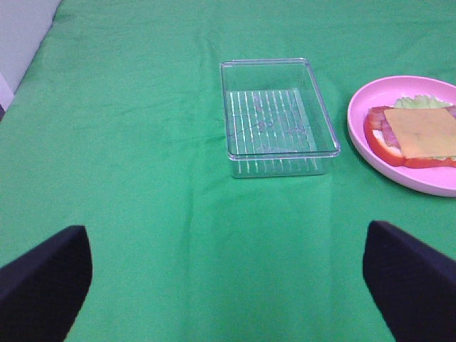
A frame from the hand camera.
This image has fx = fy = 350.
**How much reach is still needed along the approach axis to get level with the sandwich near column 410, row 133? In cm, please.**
33.5 cm

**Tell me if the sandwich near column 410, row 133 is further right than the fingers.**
yes

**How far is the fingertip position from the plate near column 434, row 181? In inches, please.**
16.0 in

